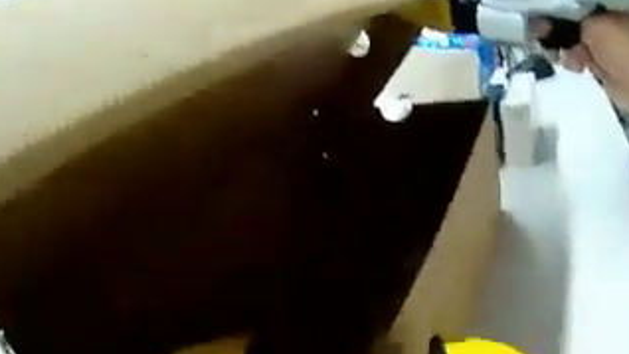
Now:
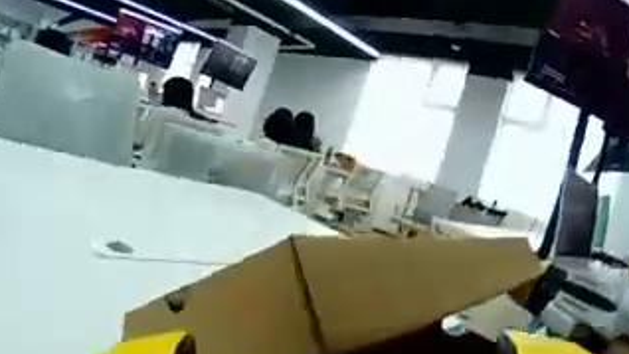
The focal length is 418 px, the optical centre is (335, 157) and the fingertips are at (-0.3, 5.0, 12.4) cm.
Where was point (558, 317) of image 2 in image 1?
[501, 20]
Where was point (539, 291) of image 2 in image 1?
[460, 6]
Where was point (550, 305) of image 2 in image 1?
[482, 9]
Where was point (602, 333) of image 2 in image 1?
[565, 16]
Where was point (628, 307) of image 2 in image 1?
out of view
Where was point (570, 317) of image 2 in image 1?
[515, 13]
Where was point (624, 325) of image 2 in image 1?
out of view
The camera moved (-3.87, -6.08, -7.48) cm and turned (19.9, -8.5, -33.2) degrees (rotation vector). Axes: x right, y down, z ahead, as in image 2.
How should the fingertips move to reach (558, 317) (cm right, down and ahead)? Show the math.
Same point in image 1: (501, 20)
Lens distortion: too large to triangulate
Depth by eye ~ 28.5 cm
Right of the camera ~ 18.0 cm
Down from the camera ~ 12.9 cm
From the fingertips = (right, down, depth) - fingertips = (18.0, 12.9, 28.5) - (-0.3, 5.0, 12.4) = (18.3, 7.9, 16.1) cm
Between the fingers? no
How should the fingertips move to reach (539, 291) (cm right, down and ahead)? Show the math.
Same point in image 1: (460, 6)
Lens distortion: too large to triangulate
Depth by eye ~ 31.3 cm
Right of the camera ~ 17.3 cm
Down from the camera ~ 11.4 cm
From the fingertips = (right, down, depth) - fingertips = (17.3, 11.4, 31.3) - (-0.3, 5.0, 12.4) = (17.6, 6.4, 18.9) cm
Between the fingers? no
